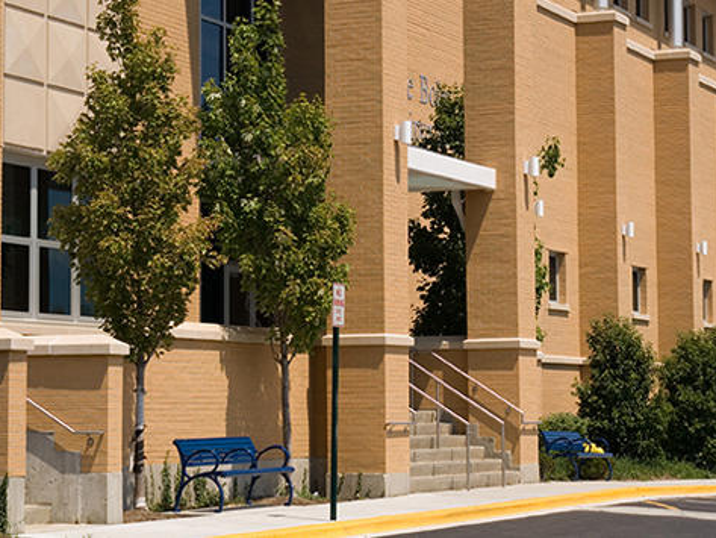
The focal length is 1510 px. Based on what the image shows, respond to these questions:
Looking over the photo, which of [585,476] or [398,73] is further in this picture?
[585,476]

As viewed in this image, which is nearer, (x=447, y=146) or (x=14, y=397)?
(x=14, y=397)

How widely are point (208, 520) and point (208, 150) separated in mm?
6543

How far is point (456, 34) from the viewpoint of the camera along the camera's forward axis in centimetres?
3609

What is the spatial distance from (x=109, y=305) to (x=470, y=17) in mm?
12270

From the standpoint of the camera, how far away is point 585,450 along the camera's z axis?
3223 cm

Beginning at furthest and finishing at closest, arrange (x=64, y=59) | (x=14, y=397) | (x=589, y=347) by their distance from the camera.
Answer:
(x=589, y=347)
(x=64, y=59)
(x=14, y=397)

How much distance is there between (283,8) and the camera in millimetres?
30850

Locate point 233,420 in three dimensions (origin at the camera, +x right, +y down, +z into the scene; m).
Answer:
(-2.05, 2.50, 24.88)

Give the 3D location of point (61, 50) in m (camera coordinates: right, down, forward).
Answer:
(-4.72, -3.47, 23.91)

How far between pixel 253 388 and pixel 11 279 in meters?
4.69

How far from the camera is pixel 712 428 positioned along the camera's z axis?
35.3 meters

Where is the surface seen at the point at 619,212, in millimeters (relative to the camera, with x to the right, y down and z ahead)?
(6936, -1484, 40089)

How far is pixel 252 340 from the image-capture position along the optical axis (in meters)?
25.3

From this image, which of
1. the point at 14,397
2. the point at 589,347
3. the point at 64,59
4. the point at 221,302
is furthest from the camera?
the point at 589,347

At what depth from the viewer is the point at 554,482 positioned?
99.8 ft

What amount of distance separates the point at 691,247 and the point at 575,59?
6.74m

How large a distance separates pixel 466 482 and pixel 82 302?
7956 millimetres

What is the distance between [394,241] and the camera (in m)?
26.4

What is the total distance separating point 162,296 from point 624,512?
321 inches

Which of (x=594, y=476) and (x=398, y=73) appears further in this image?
(x=594, y=476)

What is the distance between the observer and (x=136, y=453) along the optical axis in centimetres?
2202

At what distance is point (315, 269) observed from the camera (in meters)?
24.6
